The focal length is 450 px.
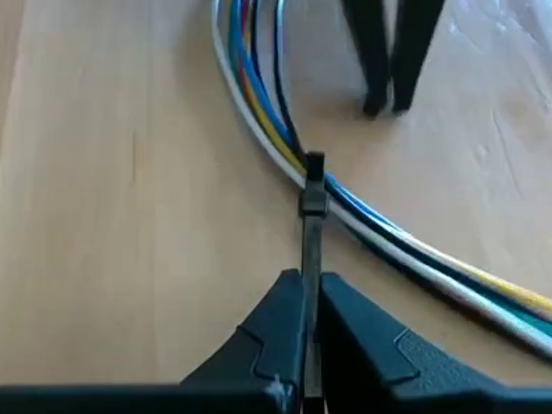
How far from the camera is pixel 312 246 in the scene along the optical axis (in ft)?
0.384

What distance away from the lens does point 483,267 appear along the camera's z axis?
0.398 ft

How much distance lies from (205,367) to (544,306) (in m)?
0.094

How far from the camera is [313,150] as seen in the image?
0.134 metres

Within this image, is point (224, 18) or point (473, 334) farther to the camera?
point (224, 18)

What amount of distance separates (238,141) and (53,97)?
0.059m

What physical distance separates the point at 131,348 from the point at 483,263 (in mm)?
93

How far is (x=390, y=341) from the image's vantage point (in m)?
0.070

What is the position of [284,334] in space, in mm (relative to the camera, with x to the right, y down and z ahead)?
(1, 20, 71)

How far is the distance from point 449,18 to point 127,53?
114 millimetres

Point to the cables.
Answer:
(451, 274)

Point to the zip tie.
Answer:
[312,249]

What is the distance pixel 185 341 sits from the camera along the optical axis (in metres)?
0.108

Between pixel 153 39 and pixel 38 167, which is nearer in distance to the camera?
pixel 38 167

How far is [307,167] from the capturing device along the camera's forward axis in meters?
0.127

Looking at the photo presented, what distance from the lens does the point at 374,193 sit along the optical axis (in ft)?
0.425

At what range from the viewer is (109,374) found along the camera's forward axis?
4.06 inches

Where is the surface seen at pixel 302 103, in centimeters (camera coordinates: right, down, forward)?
(0.8, -3.2, 14.3)
